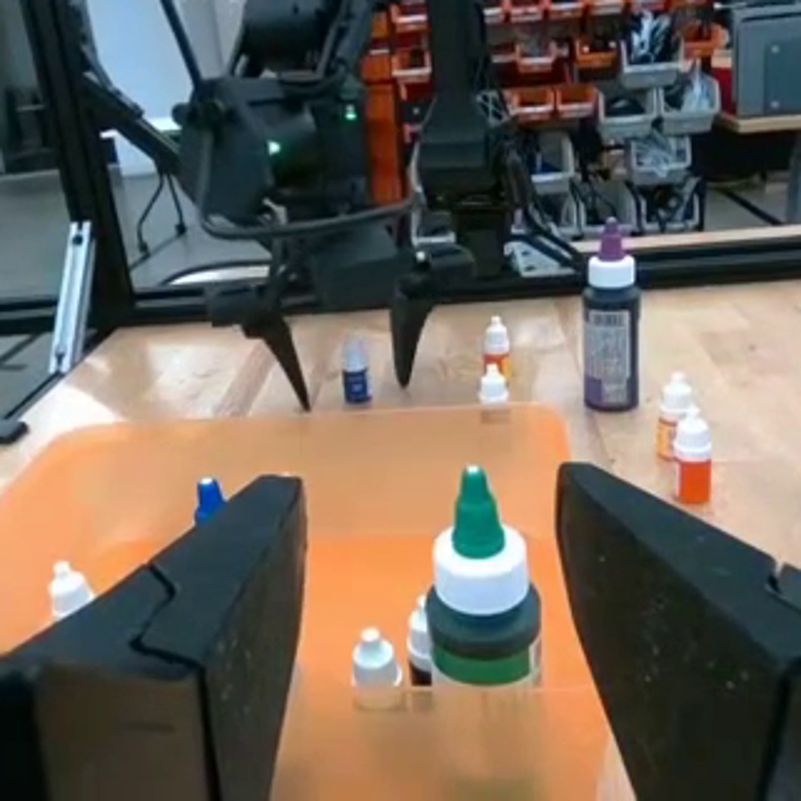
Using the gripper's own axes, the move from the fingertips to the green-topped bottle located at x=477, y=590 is 0.026 m right, 0.093 m down and 0.103 m forward.
